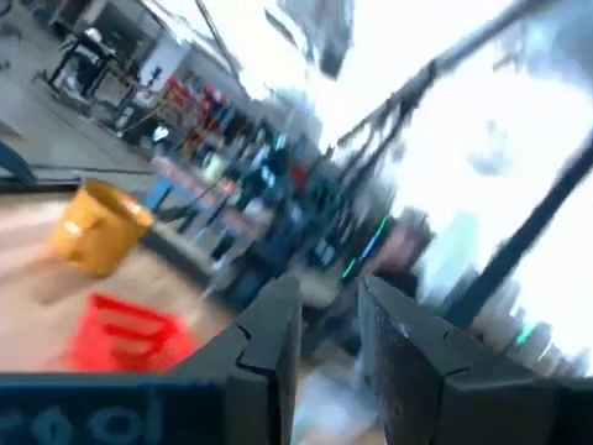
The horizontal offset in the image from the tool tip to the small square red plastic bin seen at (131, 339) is 19.2 cm left.
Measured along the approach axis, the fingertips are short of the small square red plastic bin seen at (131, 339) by 26.8 cm.
